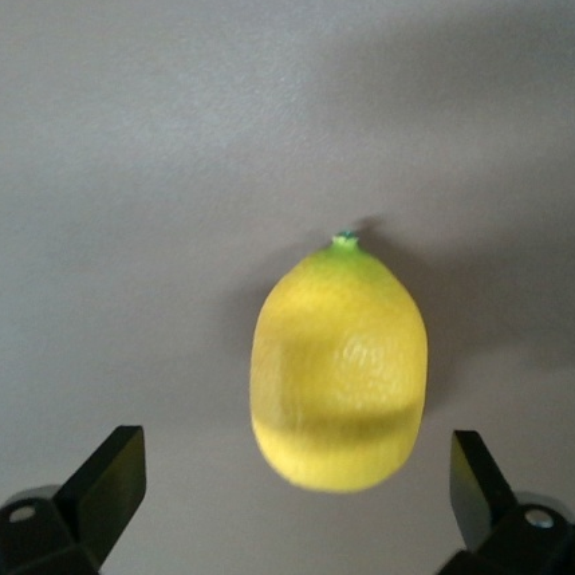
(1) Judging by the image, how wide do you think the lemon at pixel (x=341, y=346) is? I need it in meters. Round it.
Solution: Just about 0.06 meters.
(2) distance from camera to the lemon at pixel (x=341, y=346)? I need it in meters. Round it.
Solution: The depth is 0.16 meters.
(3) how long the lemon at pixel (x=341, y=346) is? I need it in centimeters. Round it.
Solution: I make the lemon at pixel (x=341, y=346) about 9 centimeters.
